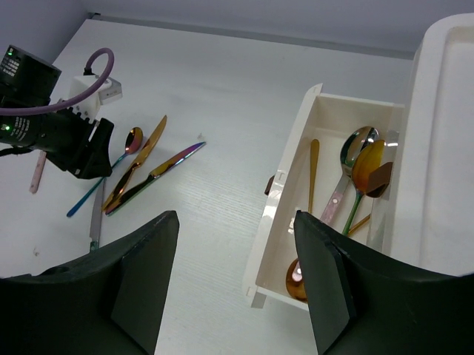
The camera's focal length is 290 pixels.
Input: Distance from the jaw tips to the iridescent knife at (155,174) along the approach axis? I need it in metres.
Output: 0.264
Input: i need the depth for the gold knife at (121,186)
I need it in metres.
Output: 0.529
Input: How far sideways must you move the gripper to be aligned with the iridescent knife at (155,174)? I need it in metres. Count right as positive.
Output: -0.143
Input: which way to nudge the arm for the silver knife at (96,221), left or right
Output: left
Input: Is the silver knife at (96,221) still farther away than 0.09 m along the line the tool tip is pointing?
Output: yes
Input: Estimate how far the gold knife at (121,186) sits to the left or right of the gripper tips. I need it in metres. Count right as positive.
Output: -0.208
